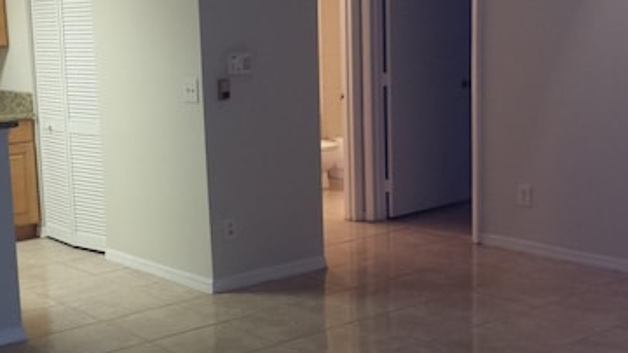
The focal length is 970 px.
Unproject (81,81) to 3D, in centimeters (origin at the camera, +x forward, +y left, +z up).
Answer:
(608, 148, 61)

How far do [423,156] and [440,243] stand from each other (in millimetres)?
1033

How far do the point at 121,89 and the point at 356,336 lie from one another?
6.90 ft

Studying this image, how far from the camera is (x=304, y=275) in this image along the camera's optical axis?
5625 millimetres

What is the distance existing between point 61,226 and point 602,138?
350 cm

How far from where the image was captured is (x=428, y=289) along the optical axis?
17.4 ft

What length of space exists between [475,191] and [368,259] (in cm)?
85

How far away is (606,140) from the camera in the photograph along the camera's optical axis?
18.3ft

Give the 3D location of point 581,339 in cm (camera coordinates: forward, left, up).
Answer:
(446, -119, -73)

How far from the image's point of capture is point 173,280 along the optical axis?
551cm

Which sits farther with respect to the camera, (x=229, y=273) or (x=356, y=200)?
(x=356, y=200)

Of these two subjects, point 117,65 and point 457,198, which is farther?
point 457,198

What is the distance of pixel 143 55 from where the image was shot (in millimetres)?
5380

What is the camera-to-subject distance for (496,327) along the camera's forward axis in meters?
4.65

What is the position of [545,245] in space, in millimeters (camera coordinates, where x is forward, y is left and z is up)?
(5955, -1372, -412)

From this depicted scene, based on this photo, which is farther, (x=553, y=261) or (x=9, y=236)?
(x=553, y=261)

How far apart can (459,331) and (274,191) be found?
1408mm

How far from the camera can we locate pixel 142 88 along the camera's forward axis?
17.9ft

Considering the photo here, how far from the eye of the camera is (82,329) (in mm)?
4747

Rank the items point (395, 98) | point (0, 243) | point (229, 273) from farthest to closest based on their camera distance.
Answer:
point (395, 98) > point (229, 273) > point (0, 243)

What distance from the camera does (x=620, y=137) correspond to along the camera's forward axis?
551cm

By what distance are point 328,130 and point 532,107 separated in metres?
3.06

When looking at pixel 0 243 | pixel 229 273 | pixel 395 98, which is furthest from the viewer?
pixel 395 98
